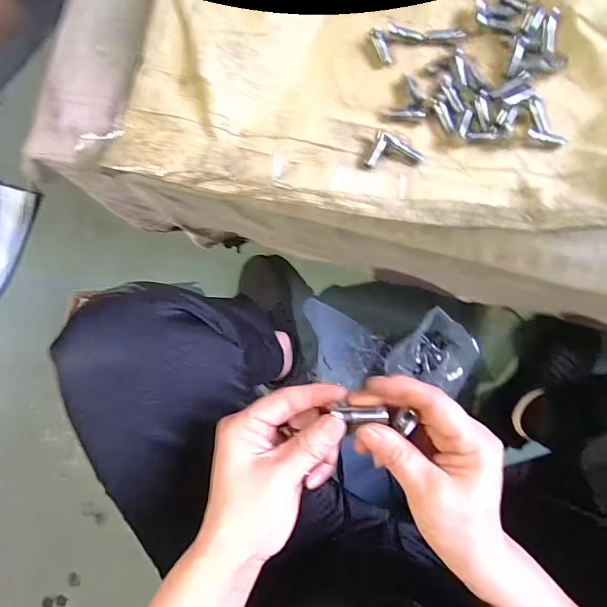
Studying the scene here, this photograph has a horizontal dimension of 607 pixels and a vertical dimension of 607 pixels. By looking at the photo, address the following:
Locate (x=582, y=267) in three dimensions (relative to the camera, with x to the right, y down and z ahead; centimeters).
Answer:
(27.9, -3.6, 39.0)

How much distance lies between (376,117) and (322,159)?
7.2 centimetres

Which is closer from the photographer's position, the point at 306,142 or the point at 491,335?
the point at 306,142

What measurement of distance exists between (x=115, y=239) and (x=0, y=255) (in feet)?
0.759

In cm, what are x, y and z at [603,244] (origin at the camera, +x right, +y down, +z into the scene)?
(28.9, -5.7, 37.7)

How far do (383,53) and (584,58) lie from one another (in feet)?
0.631

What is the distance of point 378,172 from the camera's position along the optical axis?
38.6 centimetres

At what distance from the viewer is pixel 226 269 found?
0.740 metres

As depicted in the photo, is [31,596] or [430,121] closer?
[430,121]

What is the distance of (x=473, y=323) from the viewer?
0.673 m

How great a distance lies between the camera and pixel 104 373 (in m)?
0.270

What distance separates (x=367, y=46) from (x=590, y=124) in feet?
0.765

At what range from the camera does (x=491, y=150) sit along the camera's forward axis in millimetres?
389

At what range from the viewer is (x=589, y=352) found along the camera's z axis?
1.983 feet

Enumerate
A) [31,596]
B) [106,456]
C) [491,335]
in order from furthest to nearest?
[31,596]
[491,335]
[106,456]

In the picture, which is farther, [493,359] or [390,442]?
[493,359]

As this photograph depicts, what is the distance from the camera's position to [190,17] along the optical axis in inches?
15.26

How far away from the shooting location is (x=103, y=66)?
44.6 centimetres

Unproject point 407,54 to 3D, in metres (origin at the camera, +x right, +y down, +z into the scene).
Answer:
(0.110, -0.263, 0.412)

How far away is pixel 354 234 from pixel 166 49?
271mm

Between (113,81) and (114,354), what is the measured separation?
348 millimetres

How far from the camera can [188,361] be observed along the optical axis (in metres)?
0.295

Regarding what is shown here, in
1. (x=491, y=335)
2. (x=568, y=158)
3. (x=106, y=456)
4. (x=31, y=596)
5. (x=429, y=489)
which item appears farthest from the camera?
(x=31, y=596)
